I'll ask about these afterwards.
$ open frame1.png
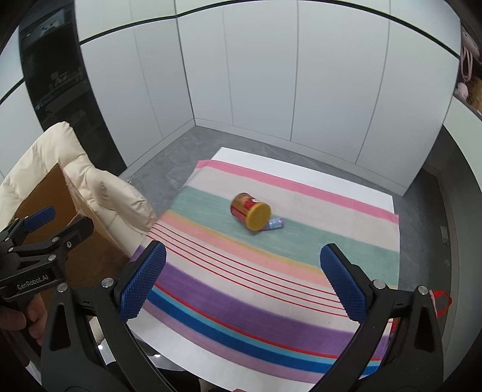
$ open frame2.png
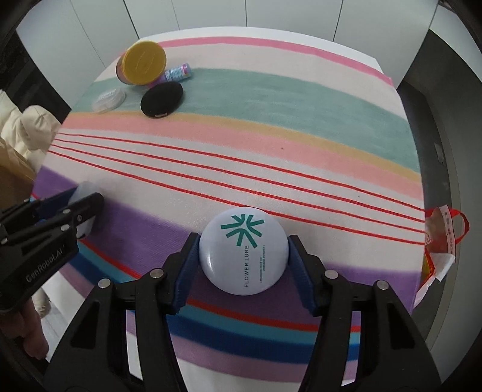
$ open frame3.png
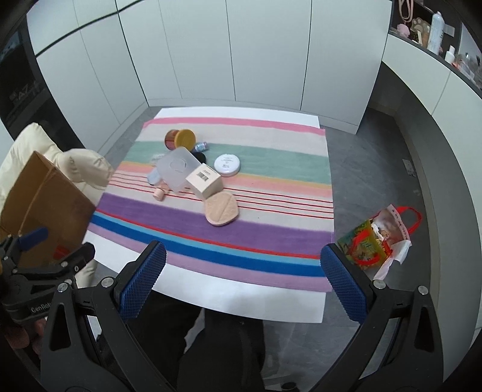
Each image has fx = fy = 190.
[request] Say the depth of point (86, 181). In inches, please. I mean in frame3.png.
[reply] 18.2 in.
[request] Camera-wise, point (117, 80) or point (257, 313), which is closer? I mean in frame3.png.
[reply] Point (257, 313).
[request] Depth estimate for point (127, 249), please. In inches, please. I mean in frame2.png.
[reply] 5.1 in.
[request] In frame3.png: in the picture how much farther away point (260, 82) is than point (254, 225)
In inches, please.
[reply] 28.4 in.
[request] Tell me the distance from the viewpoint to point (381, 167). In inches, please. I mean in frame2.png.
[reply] 5.6 in.
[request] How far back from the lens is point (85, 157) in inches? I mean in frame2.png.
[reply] 6.6 in.
